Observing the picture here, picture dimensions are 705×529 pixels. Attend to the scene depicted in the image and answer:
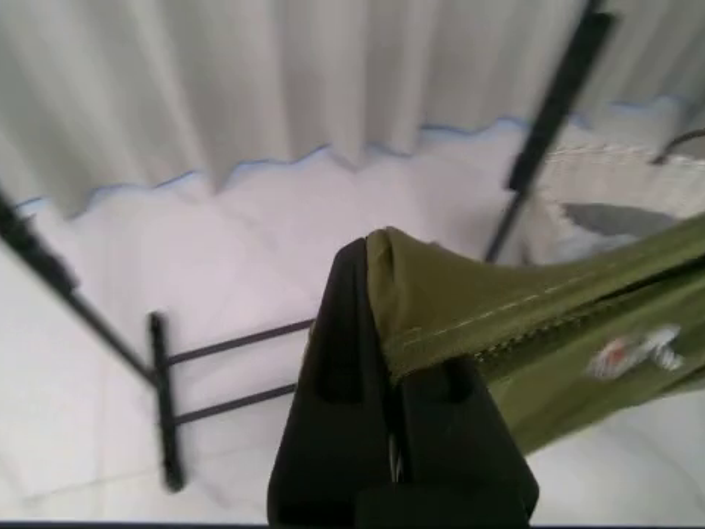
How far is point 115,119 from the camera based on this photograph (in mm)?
1184

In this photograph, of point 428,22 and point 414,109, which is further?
point 414,109

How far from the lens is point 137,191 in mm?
1382

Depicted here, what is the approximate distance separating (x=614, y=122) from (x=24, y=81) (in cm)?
172.1

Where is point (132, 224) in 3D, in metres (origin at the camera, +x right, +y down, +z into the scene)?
(-0.620, -0.114, 1.316)

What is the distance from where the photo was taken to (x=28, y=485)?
0.934 meters

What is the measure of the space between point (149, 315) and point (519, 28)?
120.3cm

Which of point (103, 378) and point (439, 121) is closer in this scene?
point (103, 378)

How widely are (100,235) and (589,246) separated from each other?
120.0 centimetres

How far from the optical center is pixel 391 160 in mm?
1484

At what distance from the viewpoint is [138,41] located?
3.493ft

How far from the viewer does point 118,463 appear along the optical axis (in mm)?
963

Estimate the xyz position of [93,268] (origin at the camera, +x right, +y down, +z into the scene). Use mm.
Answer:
(-689, 10, 1231)

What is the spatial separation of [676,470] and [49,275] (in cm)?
121.6

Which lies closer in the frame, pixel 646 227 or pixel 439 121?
pixel 646 227

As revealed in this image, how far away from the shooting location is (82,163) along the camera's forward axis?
128.6 cm

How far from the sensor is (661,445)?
1.030 metres

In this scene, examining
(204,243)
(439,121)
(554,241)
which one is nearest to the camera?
(554,241)

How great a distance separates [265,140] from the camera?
138.0 cm

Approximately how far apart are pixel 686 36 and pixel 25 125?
1832mm

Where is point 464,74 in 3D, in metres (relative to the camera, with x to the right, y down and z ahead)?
(0.319, -0.539, 1.361)

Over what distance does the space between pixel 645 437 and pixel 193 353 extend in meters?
1.015

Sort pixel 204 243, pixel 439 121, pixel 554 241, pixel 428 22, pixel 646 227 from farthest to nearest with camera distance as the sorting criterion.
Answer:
pixel 439 121 > pixel 204 243 > pixel 428 22 > pixel 646 227 > pixel 554 241
